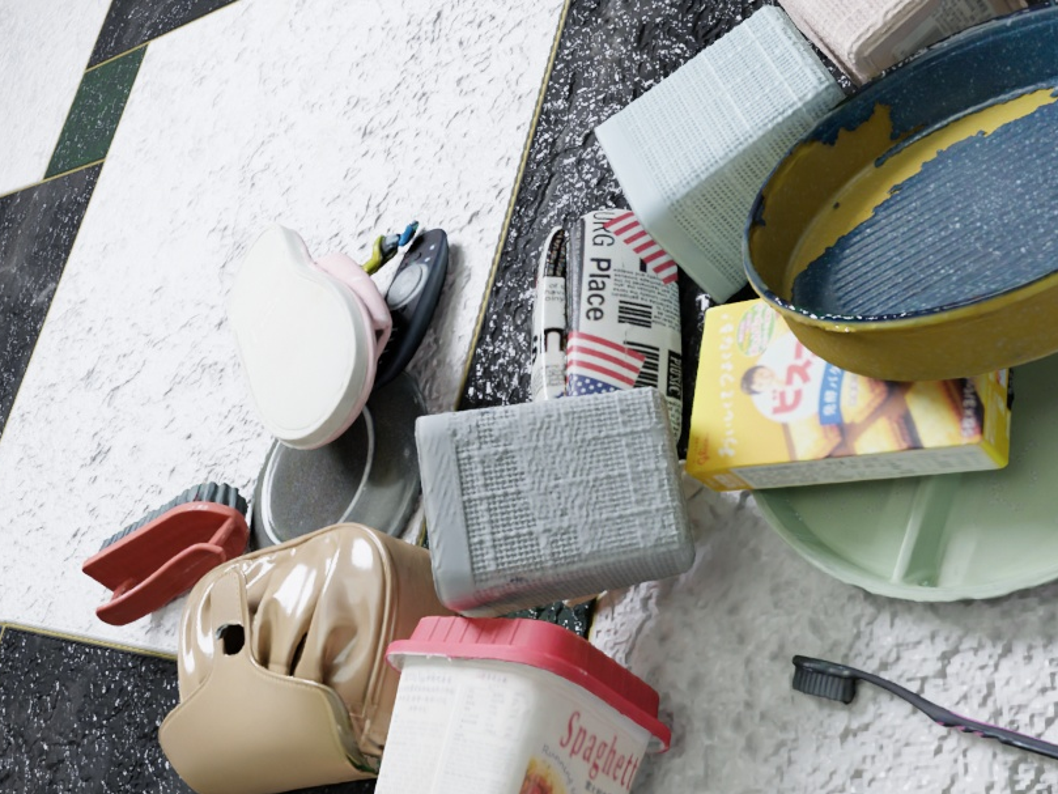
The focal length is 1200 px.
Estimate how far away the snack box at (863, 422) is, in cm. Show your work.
Opposite edges: (693, 395), (1008, 395)
Physical size ≈ 13.9 cm
Size in pixels = 1008 - 693 = 315 px
Depth = focal length · physical size / size in pixels = 1200 · 13.9 / 315 = 53.0 cm
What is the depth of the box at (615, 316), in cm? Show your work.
Opposite edges: (589, 212), (674, 451)
Physical size ≈ 14.2 cm
Size in pixels = √((674 - 589)² + (451 - 212)²) = 254 px
Depth = focal length · physical size / size in pixels = 1200 · 14.2 / 254 = 67.1 cm
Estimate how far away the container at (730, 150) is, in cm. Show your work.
Opposite edges: (643, 228), (841, 86)
Physical size ≈ 12.6 cm
Size in pixels = √((841 - 643)² + (228 - 86)²) = 244 px
Depth = focal length · physical size / size in pixels = 1200 · 12.6 / 244 = 62.0 cm
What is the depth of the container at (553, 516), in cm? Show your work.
Opposite edges: (426, 520), (681, 486)
Physical size ≈ 12.1 cm
Size in pixels = √((681 - 426)² + (520 - 486)²) = 257 px
Depth = focal length · physical size / size in pixels = 1200 · 12.1 / 257 = 56.5 cm
